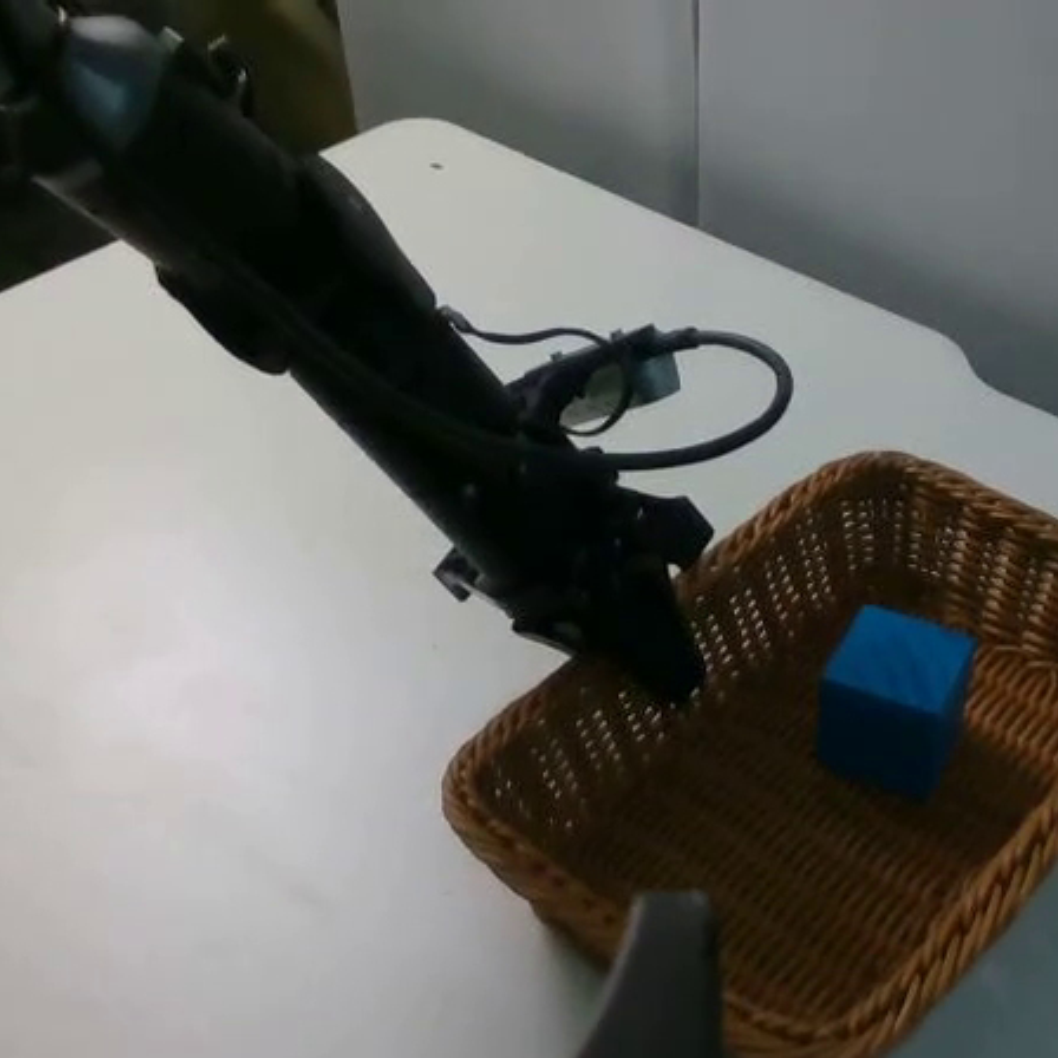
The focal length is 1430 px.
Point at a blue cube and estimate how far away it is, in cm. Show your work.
Location: (898, 674)
Endpoints: (869, 781), (915, 620)
Size in pixels = √((915 - 869)² + (781 - 620)²) = 167 px
Physical size ≈ 7.0 cm
Depth = focal length · physical size / size in pixels = 1430 · 7.0 / 167 = 59.9 cm
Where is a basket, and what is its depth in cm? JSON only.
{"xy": [860, 898], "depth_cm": 56.6}
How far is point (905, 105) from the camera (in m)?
0.87
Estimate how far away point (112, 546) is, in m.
0.74
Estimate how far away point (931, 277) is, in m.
0.92
